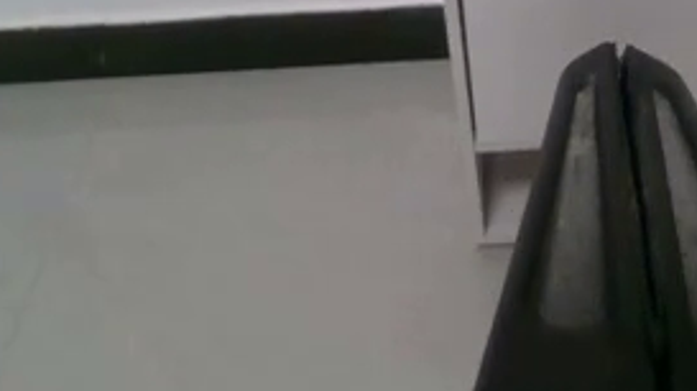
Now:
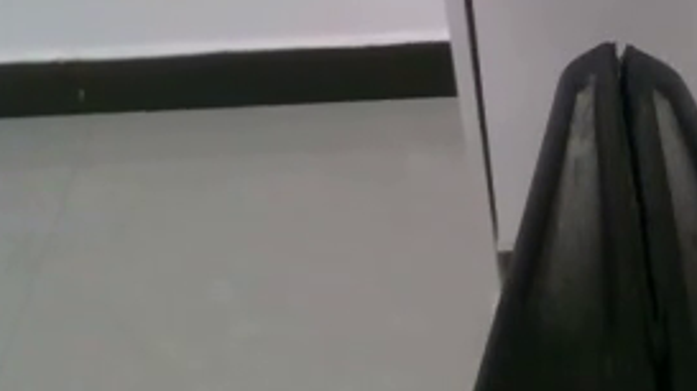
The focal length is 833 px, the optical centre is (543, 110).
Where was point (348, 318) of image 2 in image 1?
[346, 237]
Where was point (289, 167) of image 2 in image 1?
[290, 116]
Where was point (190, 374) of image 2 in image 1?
[206, 286]
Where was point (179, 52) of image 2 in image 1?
[192, 16]
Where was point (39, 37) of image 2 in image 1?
[67, 3]
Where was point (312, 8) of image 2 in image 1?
out of view
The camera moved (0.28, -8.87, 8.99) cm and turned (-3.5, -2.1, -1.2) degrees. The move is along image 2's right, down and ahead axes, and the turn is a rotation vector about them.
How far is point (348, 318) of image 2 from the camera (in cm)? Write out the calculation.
Same point in image 1: (346, 237)
Lens distortion: small
Corrected for the turn = (346, 237) rotated by (3.5, 2.1, 1.2) degrees = (377, 181)
Disparity in y = 181 − 318 = -137 px
Pixels from centre = 181 − 110 = 71 px
Depth = (focal length × move down − pixels from centre × move ahead) / disparity = (833 × (-8.87) − 71 × 8.99) / (-137) = (-7388.71 − 638.29) / (-137) = -8027 / (-137) = 58.6 cm
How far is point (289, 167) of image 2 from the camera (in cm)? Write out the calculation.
Same point in image 1: (290, 116)
Lens distortion: small
Corrected for the turn = (290, 116) rotated by (3.5, 2.1, 1.2) degrees = (323, 60)
Disparity in y = 60 − 167 = -107 px
Pixels from centre = 60 − 110 = -50 px
Depth = (focal length × move down − pixels from centre × move ahead) / disparity = (833 × (-8.87) − (-50) × 8.99) / (-107) = (-7388.71 − (-449.5)) / (-107) = -6939.21 / (-107) = 64.9 cm
